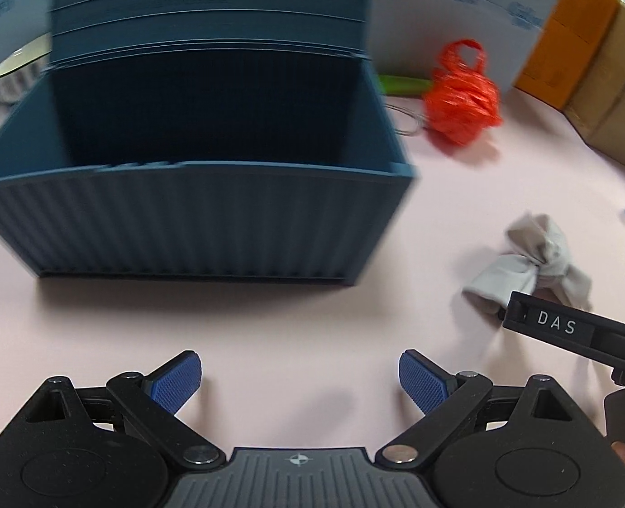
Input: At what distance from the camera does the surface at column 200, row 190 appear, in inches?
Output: 4.9in
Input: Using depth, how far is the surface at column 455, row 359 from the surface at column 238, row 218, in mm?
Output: 152mm
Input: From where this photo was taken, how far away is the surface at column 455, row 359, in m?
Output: 0.190m
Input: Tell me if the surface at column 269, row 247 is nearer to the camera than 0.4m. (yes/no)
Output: Yes
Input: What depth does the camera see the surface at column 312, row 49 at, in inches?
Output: 7.0in
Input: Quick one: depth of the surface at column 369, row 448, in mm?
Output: 155mm
